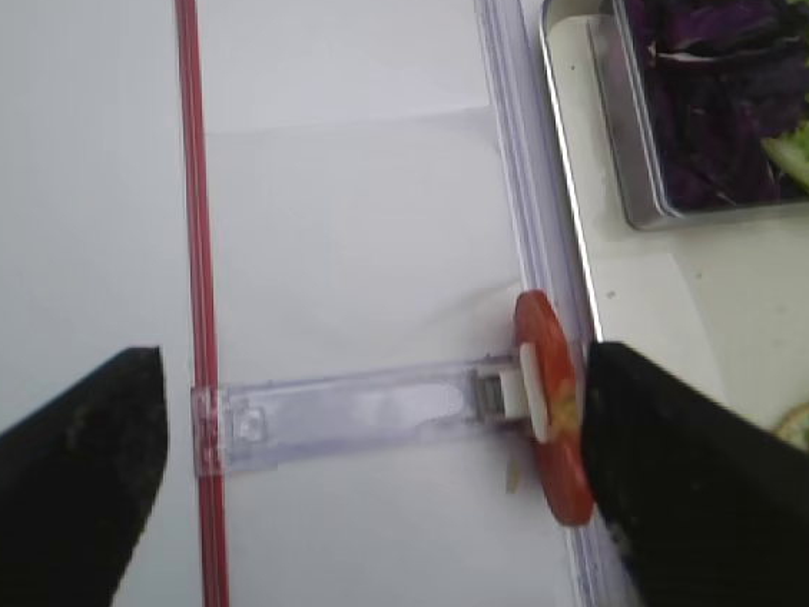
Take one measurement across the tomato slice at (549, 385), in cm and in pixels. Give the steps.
True size: about 9.6 cm
Opposite edges: (534, 291), (573, 526)
Apparent size = sqrt((573 - 534)^2 + (526 - 291)^2) = 238 px
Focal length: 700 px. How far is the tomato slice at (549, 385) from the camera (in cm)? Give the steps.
Distance from the camera = focal length * true size / apparent size = 700 * 9.6 / 238 = 28.2 cm
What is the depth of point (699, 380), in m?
0.34
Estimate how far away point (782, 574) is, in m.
0.07
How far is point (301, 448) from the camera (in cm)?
32.8
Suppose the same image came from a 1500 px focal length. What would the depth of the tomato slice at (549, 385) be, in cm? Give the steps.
Distance from the camera = focal length * true size / apparent size = 1500 * 9.6 / 238 = 60.5 cm
